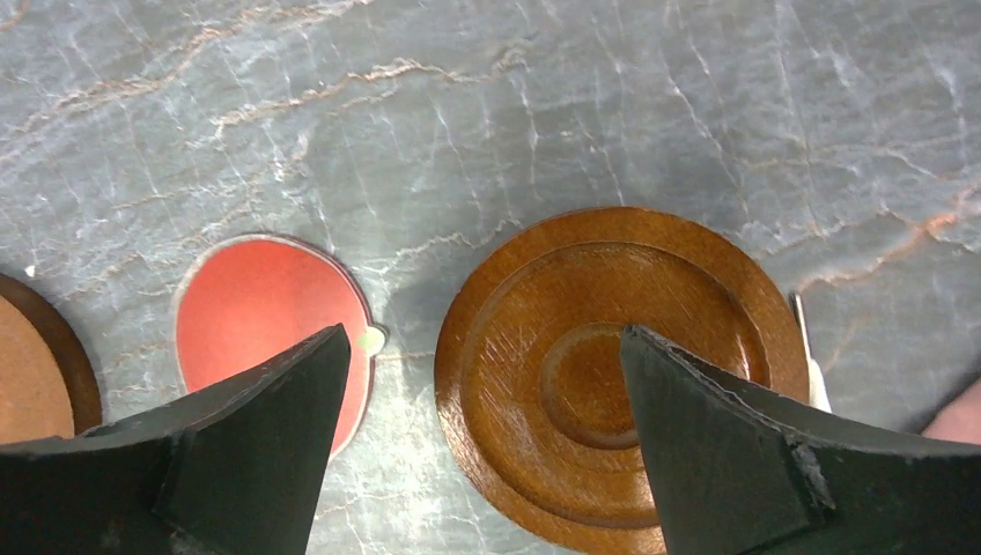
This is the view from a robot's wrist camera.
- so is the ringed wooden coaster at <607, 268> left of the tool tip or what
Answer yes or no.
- no
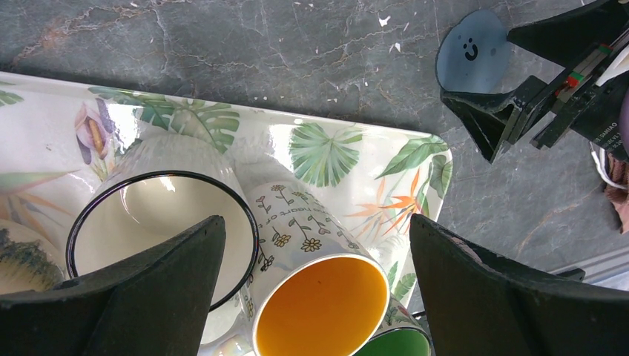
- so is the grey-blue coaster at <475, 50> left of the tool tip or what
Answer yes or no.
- no
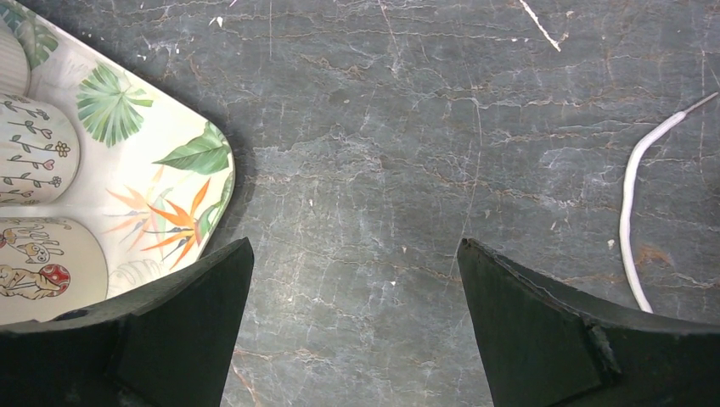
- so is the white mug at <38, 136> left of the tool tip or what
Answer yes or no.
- yes
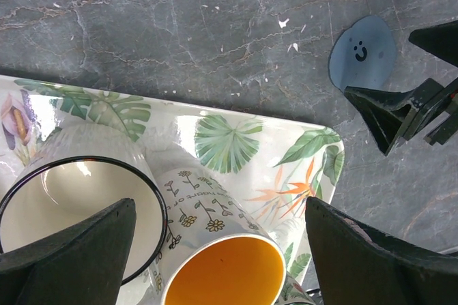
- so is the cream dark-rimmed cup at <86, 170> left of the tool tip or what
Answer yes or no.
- yes
